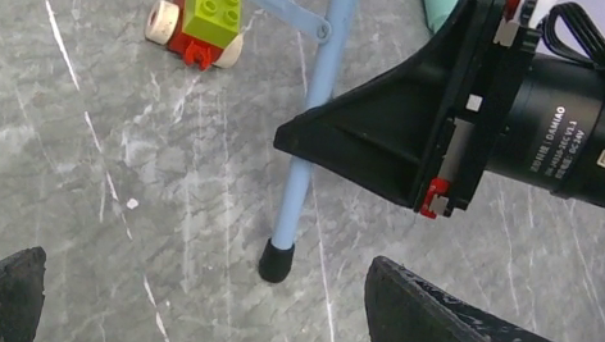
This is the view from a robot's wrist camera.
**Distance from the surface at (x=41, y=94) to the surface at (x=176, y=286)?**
13.5 cm.

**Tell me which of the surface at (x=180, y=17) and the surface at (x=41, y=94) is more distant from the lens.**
The surface at (x=180, y=17).

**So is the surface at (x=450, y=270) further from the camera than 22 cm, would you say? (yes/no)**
Yes.

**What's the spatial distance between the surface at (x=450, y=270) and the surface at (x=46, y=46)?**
34.9 cm.

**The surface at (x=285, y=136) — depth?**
29.8 cm.

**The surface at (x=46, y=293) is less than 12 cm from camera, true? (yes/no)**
No.

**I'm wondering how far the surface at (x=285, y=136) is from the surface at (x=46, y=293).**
14.8 cm.

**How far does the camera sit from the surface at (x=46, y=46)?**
31.5 cm.

